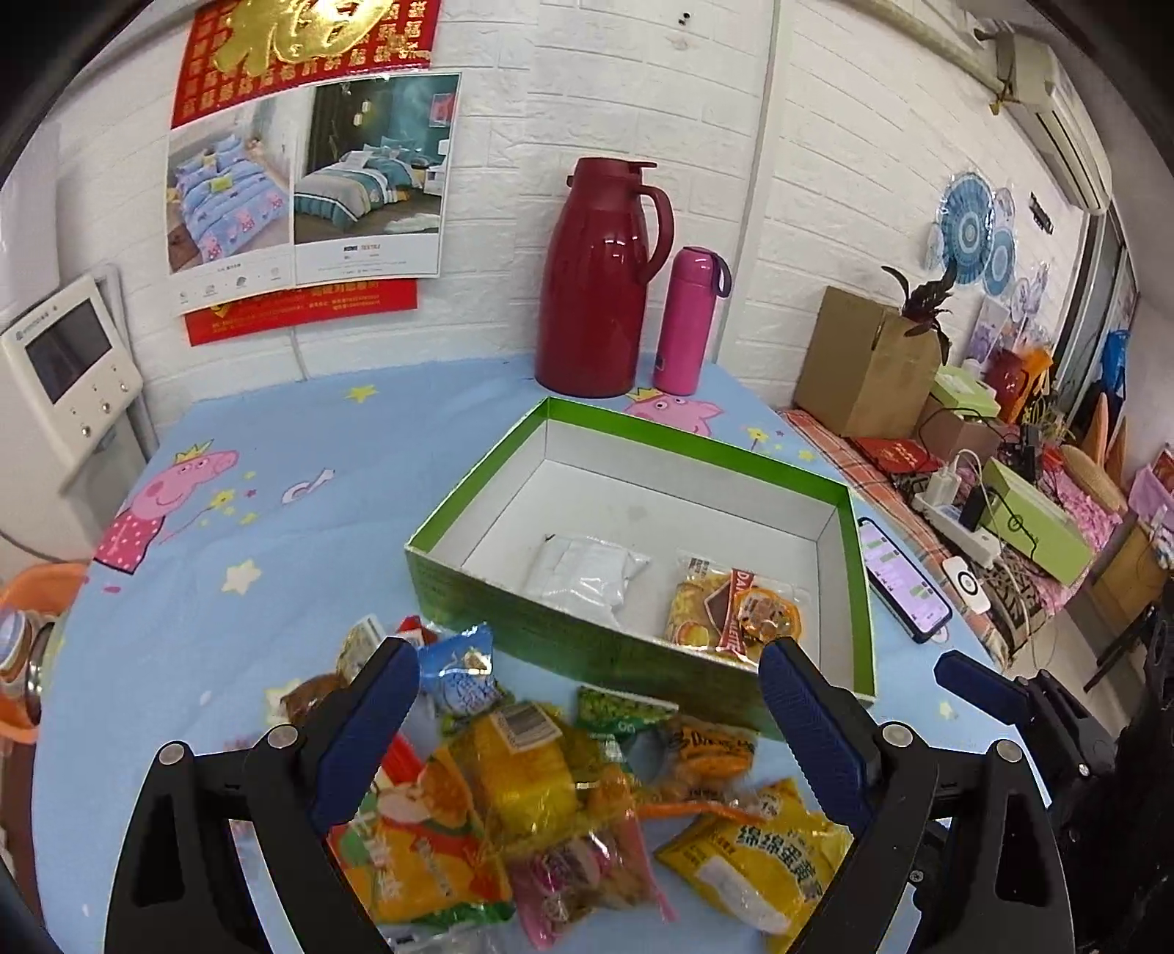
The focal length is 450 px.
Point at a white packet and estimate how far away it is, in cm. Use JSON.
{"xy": [588, 577], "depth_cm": 28.6}
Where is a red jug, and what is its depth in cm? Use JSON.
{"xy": [602, 279], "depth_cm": 47.1}
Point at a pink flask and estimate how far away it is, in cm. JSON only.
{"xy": [687, 320], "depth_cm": 52.1}
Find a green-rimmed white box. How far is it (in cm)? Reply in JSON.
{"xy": [470, 494], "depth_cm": 30.7}
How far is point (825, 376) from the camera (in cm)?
73.1
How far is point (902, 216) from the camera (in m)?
0.59
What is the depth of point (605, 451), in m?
0.41
